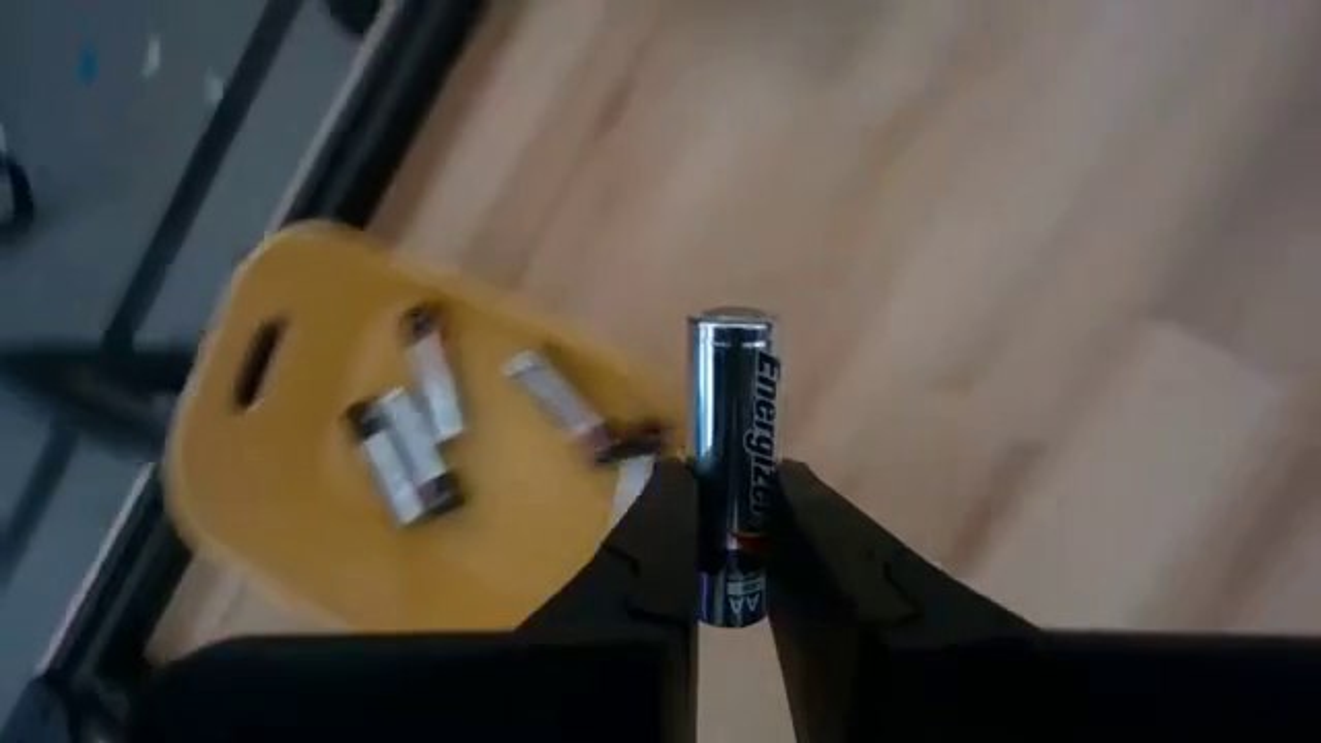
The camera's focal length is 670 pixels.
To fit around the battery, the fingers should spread 1.2 cm.
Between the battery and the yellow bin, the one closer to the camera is the battery.
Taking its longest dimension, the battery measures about 4.6 cm.
